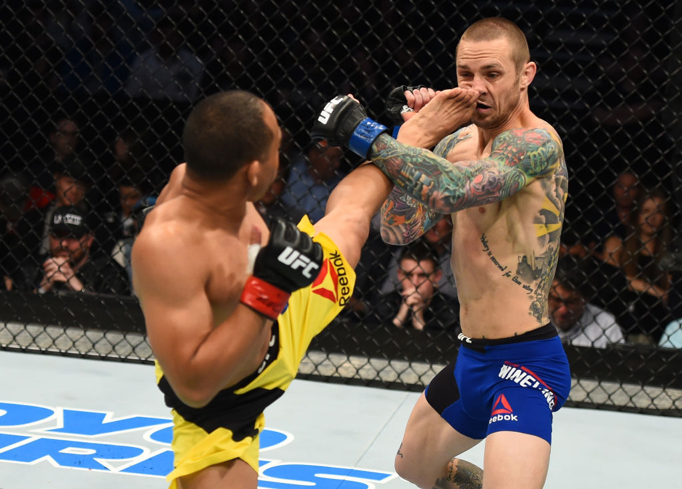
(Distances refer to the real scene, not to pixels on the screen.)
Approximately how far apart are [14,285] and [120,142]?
92cm

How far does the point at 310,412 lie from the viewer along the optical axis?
252 inches

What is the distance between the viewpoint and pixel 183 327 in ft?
8.63

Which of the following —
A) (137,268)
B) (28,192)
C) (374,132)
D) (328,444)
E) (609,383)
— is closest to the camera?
(137,268)

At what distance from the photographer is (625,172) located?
784cm

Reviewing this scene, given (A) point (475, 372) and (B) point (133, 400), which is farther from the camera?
(B) point (133, 400)

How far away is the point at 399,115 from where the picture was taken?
3871mm

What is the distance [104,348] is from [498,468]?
4.54m

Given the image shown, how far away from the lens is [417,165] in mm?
3484

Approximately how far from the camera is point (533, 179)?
3729 mm

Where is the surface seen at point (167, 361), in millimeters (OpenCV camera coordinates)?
(-280, 189, 2668)

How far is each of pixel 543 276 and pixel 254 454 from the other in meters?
1.05

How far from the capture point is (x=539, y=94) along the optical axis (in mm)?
8625

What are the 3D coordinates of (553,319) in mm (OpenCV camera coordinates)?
(966, 343, 7531)

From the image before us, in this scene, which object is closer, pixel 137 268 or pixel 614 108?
pixel 137 268

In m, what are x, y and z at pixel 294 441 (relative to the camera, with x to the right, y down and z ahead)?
(-0.16, 0.69, 5.76)

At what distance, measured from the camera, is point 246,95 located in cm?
273

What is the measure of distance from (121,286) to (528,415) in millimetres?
4884

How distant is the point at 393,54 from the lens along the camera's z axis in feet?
26.4

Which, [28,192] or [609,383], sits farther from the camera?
[28,192]

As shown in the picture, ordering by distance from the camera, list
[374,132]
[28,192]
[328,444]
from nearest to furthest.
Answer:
[374,132], [328,444], [28,192]

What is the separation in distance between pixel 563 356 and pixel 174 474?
125 cm

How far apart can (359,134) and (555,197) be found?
62 cm
